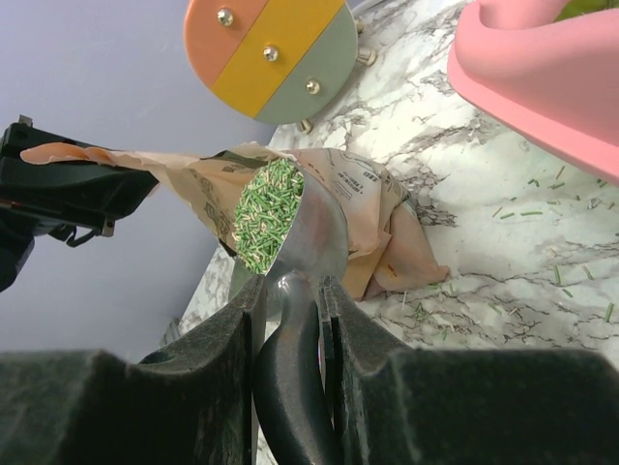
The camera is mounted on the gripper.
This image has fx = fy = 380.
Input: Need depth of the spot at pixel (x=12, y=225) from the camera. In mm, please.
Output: 361
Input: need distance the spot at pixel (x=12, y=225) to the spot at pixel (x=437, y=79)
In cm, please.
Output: 46.8
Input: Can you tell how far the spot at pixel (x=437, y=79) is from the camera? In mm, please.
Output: 432
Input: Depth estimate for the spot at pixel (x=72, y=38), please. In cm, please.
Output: 64.8
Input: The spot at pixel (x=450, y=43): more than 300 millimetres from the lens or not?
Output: Yes
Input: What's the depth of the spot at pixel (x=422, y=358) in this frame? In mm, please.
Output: 37
